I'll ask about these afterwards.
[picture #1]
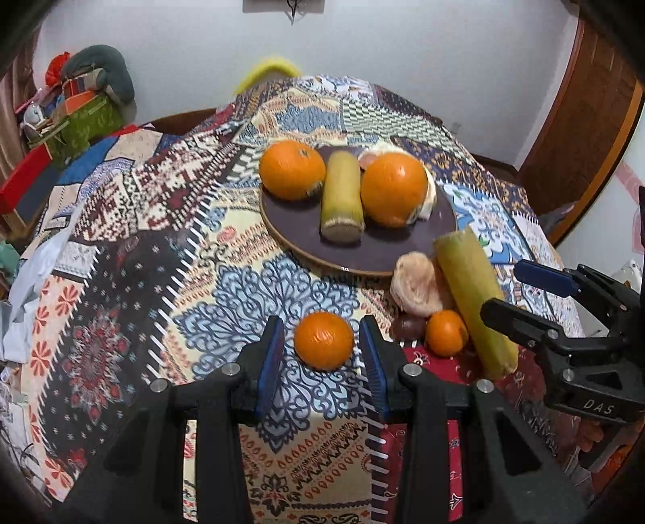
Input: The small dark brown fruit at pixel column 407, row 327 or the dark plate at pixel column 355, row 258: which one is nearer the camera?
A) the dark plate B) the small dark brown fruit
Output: B) the small dark brown fruit
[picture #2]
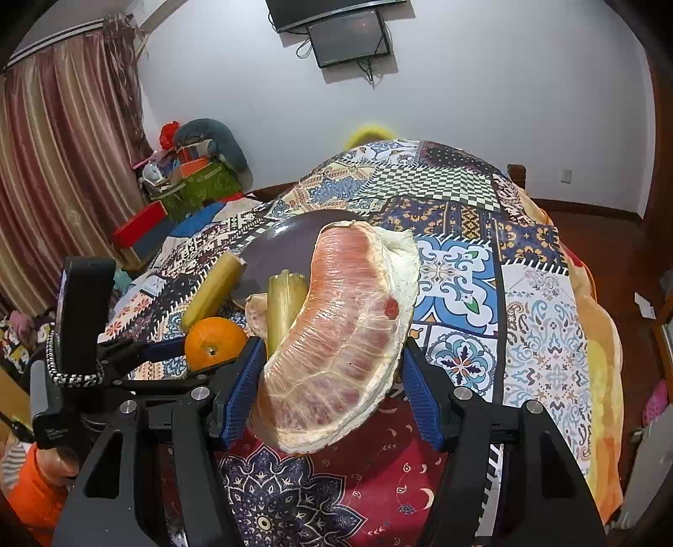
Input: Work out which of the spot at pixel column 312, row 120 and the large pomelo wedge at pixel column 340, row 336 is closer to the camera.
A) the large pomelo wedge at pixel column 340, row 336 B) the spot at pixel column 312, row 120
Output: A) the large pomelo wedge at pixel column 340, row 336
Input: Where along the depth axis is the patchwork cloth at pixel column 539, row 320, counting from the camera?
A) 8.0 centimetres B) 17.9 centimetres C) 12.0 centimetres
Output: B) 17.9 centimetres
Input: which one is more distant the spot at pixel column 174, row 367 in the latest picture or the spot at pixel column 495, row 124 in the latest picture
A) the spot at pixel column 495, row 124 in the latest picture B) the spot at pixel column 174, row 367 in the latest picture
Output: A) the spot at pixel column 495, row 124 in the latest picture
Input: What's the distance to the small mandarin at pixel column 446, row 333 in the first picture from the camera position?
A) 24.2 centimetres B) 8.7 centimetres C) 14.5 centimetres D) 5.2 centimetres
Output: C) 14.5 centimetres
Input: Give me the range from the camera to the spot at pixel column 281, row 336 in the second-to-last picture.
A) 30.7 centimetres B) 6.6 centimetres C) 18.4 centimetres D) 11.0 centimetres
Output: D) 11.0 centimetres
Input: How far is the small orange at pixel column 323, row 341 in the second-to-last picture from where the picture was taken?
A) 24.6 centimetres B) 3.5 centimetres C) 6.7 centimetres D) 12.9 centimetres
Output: D) 12.9 centimetres
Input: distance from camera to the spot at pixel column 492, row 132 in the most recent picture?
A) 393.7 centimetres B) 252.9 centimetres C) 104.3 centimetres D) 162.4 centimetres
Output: C) 104.3 centimetres
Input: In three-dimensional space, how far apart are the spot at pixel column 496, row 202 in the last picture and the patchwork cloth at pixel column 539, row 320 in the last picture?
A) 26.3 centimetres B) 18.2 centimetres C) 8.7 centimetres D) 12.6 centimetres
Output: A) 26.3 centimetres
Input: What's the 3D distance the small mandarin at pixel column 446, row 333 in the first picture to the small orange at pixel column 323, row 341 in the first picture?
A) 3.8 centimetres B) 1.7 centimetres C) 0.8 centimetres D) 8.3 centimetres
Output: D) 8.3 centimetres
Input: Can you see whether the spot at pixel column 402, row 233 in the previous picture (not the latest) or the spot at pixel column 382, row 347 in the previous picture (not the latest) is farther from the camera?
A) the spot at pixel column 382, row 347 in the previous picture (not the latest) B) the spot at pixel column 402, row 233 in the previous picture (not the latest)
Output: B) the spot at pixel column 402, row 233 in the previous picture (not the latest)
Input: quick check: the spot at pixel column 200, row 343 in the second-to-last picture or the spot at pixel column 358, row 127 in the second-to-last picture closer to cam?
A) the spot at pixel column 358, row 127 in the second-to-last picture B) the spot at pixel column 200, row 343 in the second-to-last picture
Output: B) the spot at pixel column 200, row 343 in the second-to-last picture
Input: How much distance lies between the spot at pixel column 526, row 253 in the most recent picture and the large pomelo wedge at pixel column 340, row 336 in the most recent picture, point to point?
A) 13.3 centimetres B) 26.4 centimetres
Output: B) 26.4 centimetres
